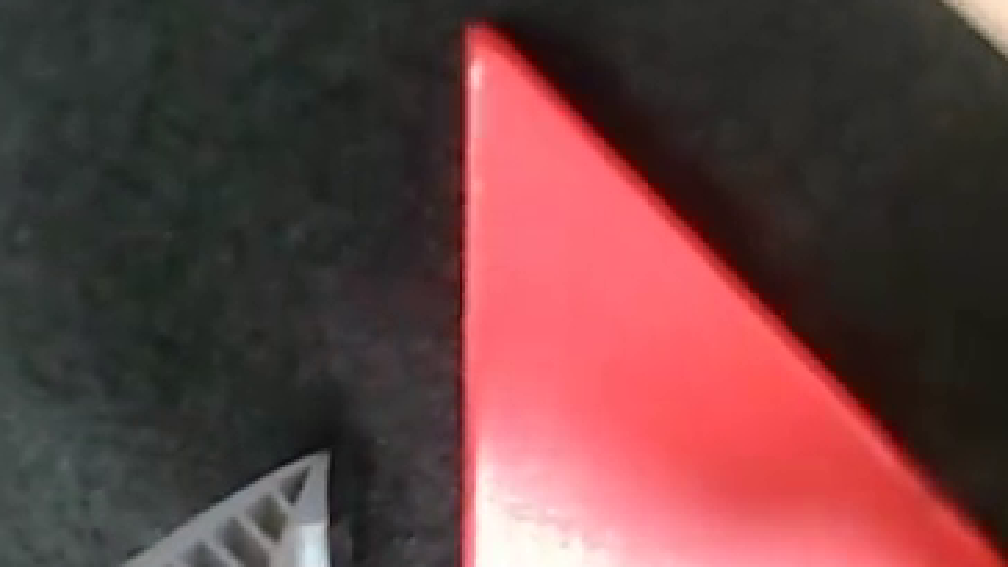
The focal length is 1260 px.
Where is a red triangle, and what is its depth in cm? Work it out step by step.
Location: (646, 565)
Edges: (463, 503), (953, 509)
Span in the image = sqrt((953 - 463)^2 + (509 - 503)^2) = 490 px
Physical span ≈ 3.9 cm
Distance from the camera = focal length * physical span / span in the image = 1260 * 3.9 / 490 = 10.0 cm
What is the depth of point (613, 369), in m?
0.10
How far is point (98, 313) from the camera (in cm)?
10.0
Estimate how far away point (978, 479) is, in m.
0.10
